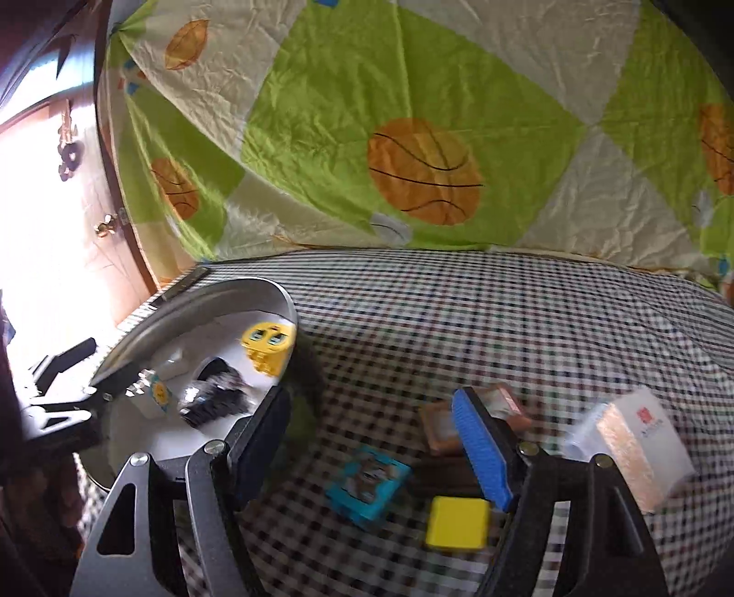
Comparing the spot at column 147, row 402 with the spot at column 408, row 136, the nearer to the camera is the spot at column 147, row 402.
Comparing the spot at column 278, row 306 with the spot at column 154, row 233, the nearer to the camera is the spot at column 278, row 306.
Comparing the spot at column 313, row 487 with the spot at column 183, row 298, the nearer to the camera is the spot at column 313, row 487.
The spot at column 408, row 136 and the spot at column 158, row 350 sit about 0.435 m from each other.
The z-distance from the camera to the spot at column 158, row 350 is 0.295 m.
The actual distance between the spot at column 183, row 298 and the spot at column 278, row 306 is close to 0.146 m.
